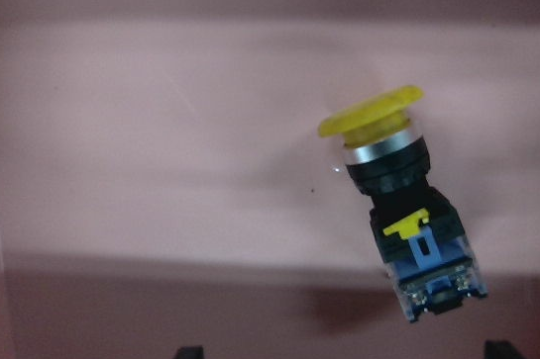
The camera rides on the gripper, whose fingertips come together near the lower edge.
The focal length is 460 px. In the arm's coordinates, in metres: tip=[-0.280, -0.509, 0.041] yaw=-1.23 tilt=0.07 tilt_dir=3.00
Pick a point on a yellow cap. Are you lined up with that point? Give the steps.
Yellow cap: at (375, 119)
Spot straight below the gripper: (338, 307)
Offset right in the picture ≈ 0.011 m
Offset up in the picture ≈ 0.082 m
Picture right, in the arm's axes = (cos(yaw), sin(yaw)) = (cos(-1.23), sin(-1.23)) = (0.334, -0.942)
Picture up, in the arm's axes = (-sin(yaw), cos(yaw)) = (0.942, 0.334)
Move = offset right × picture right + offset up × picture up = 0.011 × (0.334, -0.942) + 0.082 × (0.942, 0.334) = (0.081, 0.017) m
New position = tip + move = (-0.280, -0.509) + (0.081, 0.017) = (-0.199, -0.492) m
Length of the move = √(0.081² + 0.017²) = 0.083 m
Lined up (within 0.02 m)? 0.083 ≥ 0.02, so no
